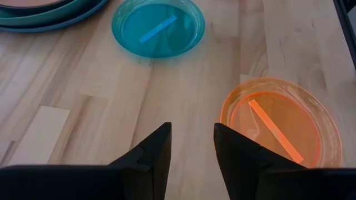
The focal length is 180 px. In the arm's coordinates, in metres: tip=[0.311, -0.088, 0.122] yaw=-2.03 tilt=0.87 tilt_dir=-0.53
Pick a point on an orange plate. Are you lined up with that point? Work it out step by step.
Orange plate: at (278, 122)
Going straight down, the gripper lands at: (179, 167)
Offset right in the picture: about 0.137 m
Offset up in the picture: about 0.060 m
Picture right, in the arm's axes = (cos(yaw), sin(yaw)) = (cos(-2.03), sin(-2.03)) = (-0.443, -0.896)
Picture up, in the arm's axes = (-sin(yaw), cos(yaw)) = (0.896, -0.443)
Move = offset right * picture right + offset up * picture up = 0.137 * (-0.443, -0.896) + 0.060 * (0.896, -0.443) = (-0.007, -0.149) m
Goal = tip + move = (0.311, -0.088) + (-0.007, -0.149) = (0.304, -0.237) m
Distance to move = sqrt((-0.007)^2 + (-0.149)^2) = 0.149 m
Lined up (within 0.02 m)? 0.149 >= 0.02, so no
